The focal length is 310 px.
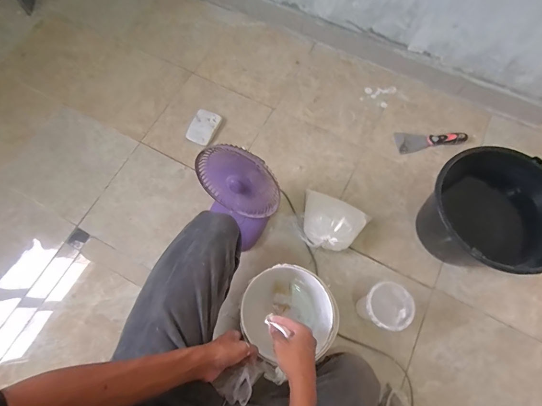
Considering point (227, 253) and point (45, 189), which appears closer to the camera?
point (227, 253)

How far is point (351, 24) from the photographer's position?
963mm

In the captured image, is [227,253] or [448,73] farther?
[448,73]

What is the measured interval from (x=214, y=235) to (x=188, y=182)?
32.8 centimetres

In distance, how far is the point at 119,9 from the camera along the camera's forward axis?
1.04m

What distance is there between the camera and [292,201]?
0.86m

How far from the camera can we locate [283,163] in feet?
2.96

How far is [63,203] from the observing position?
0.83 m

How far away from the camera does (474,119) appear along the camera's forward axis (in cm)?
99.4

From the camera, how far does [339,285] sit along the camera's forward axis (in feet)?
2.64

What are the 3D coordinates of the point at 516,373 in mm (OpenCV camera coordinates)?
(547, 382, 754)

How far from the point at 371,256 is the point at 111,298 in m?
0.66

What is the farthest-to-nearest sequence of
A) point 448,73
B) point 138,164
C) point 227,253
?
point 448,73, point 138,164, point 227,253

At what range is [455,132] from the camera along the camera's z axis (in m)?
0.94

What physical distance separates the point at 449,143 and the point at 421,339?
53.7 centimetres

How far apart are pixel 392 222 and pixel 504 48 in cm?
52.5

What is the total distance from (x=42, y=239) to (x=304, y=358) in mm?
742

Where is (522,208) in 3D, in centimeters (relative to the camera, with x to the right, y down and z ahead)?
(54.4, 1.1, 73.6)

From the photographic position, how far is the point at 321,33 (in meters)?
1.00

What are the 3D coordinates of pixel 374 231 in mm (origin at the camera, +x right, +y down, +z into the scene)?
(271, 77, 856)

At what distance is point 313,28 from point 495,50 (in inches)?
19.41

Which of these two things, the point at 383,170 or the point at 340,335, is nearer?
the point at 340,335

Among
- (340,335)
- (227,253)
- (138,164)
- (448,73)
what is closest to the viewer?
(227,253)
